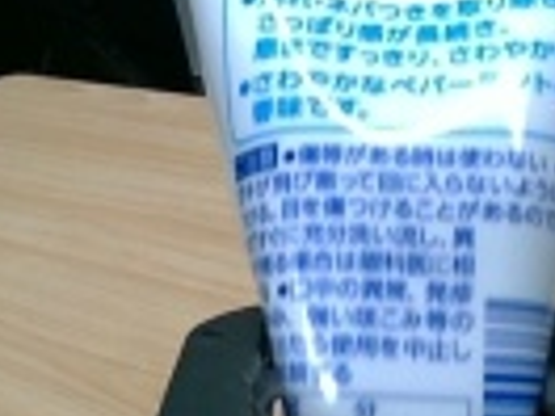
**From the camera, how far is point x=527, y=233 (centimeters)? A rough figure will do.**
roughly 9 cm

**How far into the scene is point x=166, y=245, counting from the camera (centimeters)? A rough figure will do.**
roughly 38 cm

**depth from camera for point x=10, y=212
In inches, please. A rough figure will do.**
roughly 17 in

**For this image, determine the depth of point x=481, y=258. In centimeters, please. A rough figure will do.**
roughly 9 cm

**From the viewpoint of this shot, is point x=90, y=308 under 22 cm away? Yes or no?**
no

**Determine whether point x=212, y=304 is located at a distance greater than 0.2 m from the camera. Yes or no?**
yes

